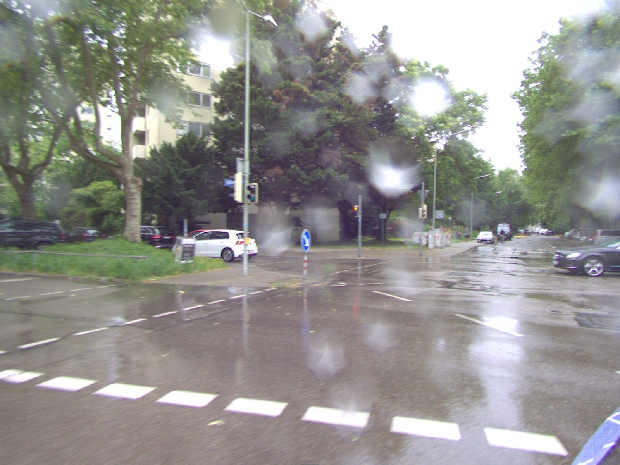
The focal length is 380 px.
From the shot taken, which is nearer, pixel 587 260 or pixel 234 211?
pixel 587 260

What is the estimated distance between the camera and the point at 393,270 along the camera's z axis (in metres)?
14.3

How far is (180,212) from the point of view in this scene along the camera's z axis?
29.0 meters

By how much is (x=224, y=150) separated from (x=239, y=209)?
5865mm

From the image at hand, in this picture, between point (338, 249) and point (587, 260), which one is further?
point (338, 249)

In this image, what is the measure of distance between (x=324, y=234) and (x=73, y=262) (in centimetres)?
3193

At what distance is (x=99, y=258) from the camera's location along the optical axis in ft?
39.7

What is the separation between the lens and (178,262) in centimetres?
1298

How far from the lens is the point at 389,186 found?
2781cm

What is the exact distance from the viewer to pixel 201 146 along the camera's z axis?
29.9m

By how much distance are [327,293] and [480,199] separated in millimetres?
64830

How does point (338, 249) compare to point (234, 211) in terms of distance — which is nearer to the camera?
point (338, 249)

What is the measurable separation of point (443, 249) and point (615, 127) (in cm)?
1367

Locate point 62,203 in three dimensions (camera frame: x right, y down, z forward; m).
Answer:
(-32.38, -3.65, 50.45)

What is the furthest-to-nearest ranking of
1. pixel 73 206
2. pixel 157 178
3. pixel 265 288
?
pixel 73 206, pixel 157 178, pixel 265 288

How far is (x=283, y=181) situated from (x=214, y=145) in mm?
7026

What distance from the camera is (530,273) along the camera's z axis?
13069 mm

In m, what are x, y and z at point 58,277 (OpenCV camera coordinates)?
(-7.90, 1.35, 12.12)

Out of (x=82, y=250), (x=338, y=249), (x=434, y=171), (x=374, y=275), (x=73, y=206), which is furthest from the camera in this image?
(x=73, y=206)

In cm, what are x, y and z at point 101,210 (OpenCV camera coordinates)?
(-2009, -198, 3707)

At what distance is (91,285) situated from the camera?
10.5 meters

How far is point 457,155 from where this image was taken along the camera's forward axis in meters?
35.5

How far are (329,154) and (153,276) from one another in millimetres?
16507
